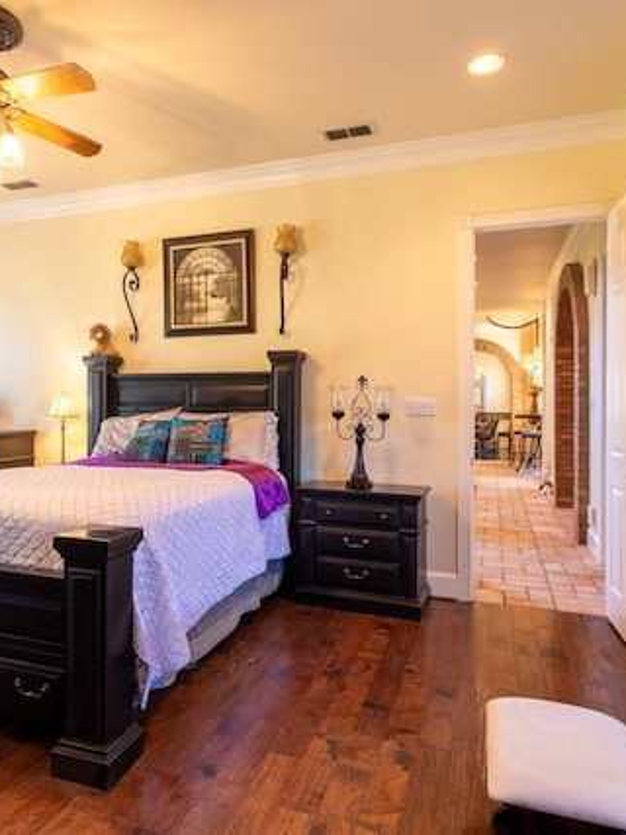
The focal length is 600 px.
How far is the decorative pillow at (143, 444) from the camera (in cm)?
392.5
